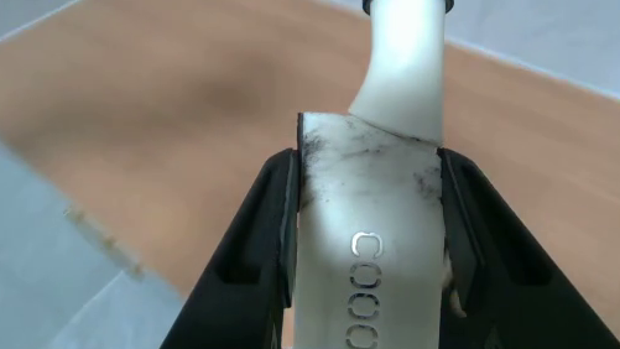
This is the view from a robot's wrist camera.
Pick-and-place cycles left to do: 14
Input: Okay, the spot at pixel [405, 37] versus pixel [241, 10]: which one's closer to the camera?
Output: The spot at pixel [405, 37] is closest.
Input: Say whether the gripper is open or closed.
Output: The gripper is closed around a white object.
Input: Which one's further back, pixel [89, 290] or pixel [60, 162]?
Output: pixel [89, 290]
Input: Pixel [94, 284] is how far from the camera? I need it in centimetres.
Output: Looks like 129.7 centimeters.
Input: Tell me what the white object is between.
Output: It is between the two black gripper fingers.
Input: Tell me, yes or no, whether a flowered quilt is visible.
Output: No, there isn't one.
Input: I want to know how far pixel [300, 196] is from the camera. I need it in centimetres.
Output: The depth is 12.8 centimeters.
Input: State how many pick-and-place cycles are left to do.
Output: 14 cycles
